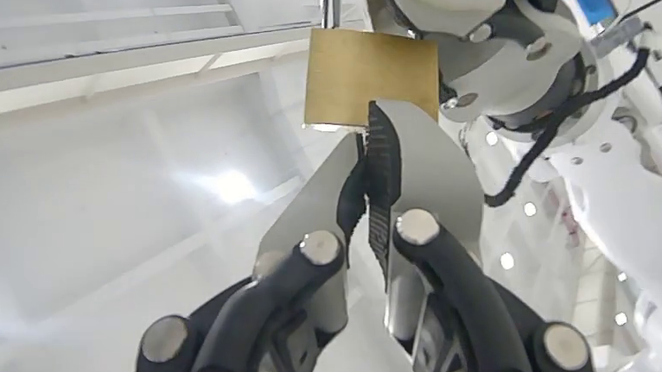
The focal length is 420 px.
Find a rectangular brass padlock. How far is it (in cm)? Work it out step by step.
Position in the image: (372, 74)
Endpoints: (306, 75), (438, 83)
Apparent size = √((438 − 306)² + (83 − 75)²) = 132 px
Real size ≈ 4.6 cm
Distance from the camera = focal length × real size ÷ apparent size = 420 × 4.6 ÷ 132 = 14.6 cm
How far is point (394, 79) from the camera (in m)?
0.14
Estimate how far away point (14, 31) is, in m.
3.03
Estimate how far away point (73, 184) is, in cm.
263.4
